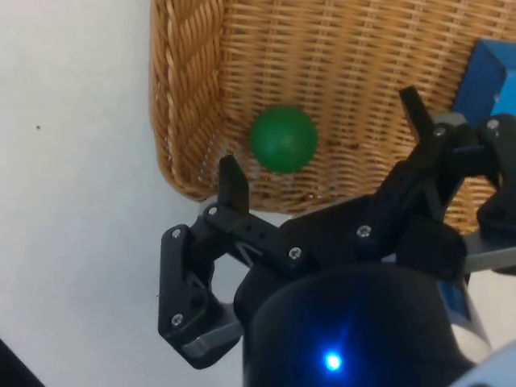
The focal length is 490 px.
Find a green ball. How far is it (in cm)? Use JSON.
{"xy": [283, 139], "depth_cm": 30.7}
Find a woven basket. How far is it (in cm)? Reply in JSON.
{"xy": [181, 97], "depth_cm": 27.7}
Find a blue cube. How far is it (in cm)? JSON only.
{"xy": [488, 73], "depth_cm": 27.2}
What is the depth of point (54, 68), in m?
0.33
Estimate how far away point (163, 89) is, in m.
0.27
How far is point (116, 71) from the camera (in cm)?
32.7
